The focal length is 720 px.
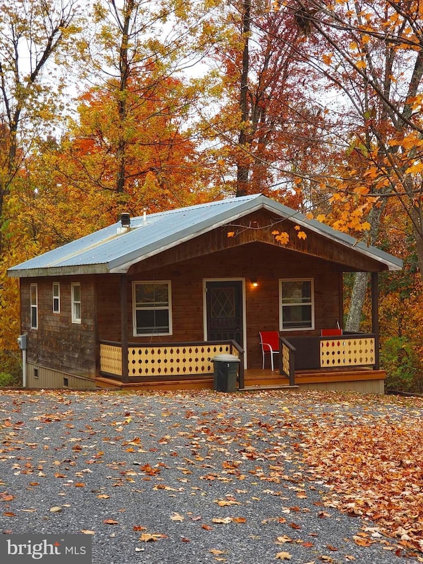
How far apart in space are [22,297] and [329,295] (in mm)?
11041

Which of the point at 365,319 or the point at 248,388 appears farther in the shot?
the point at 365,319

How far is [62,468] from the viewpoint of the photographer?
8523mm

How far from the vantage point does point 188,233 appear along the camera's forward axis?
1603 cm

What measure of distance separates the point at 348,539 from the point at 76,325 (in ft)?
44.9

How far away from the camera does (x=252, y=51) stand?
103 feet

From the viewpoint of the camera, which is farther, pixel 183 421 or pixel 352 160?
pixel 352 160

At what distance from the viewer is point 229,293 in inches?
762

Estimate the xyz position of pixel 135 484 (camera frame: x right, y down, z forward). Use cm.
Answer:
(-85, 226, 805)

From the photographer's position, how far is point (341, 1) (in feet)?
28.7

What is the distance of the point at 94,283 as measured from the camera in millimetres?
17875

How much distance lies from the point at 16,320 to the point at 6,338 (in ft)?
2.58

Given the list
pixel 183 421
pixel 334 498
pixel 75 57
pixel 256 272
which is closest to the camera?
pixel 334 498

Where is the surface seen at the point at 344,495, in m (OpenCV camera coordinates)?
(1.51, 2.42, 8.16)

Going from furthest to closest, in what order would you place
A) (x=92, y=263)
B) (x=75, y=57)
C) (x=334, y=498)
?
1. (x=75, y=57)
2. (x=92, y=263)
3. (x=334, y=498)

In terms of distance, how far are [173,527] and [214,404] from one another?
22.1ft

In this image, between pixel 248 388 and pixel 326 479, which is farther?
pixel 248 388

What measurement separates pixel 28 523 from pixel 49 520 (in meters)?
0.20

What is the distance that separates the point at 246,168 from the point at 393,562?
2505 cm

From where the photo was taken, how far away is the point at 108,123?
84.4 feet

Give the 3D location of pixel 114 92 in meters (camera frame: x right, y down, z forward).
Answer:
(-3.49, -6.81, 25.92)

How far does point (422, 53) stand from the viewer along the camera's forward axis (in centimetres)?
1059

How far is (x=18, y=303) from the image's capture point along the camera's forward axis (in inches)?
1123
